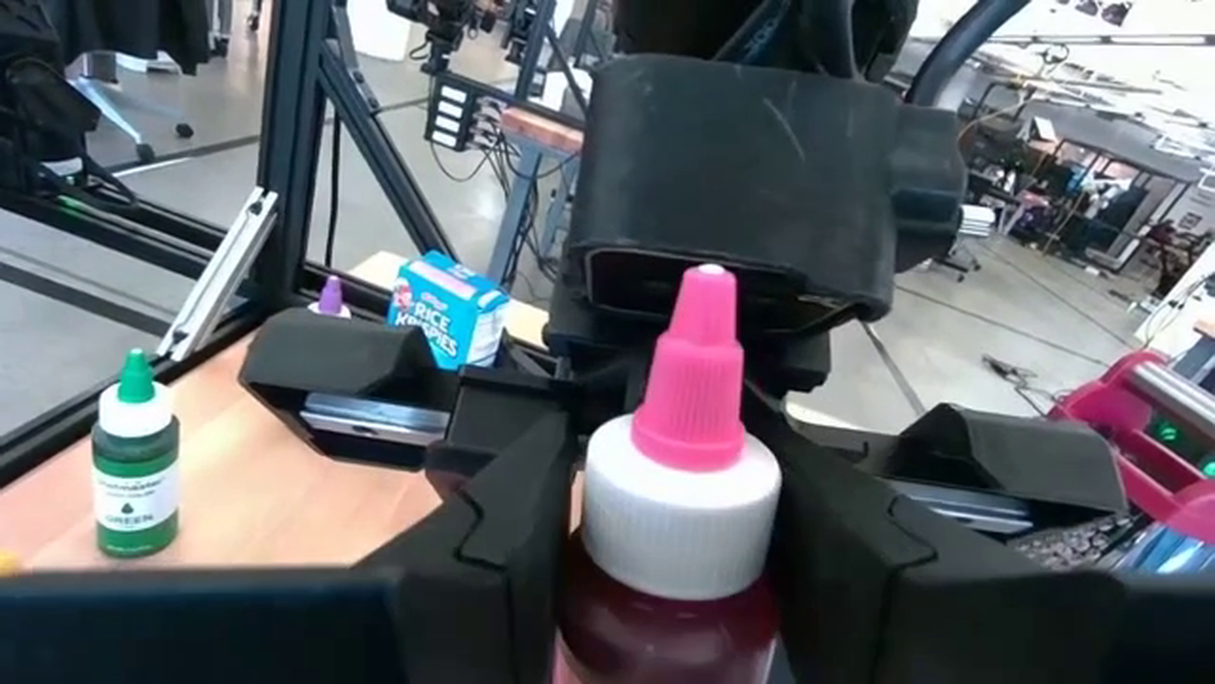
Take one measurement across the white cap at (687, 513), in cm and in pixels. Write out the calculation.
Physical span: about 2.6 cm
Opposite edges: (584, 497), (771, 527)
Apparent span = sqrt((771 - 584)^2 + (527 - 497)^2) = 189 px
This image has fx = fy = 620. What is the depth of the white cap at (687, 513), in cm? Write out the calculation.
Depth = focal length * physical span / apparent span = 620 * 2.6 / 189 = 8.5 cm
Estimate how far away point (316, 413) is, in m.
0.133
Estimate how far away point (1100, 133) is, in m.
4.476
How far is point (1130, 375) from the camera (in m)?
0.413
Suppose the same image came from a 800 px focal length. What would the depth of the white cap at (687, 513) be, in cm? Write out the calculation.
Depth = focal length * physical span / apparent span = 800 * 2.6 / 189 = 11.0 cm
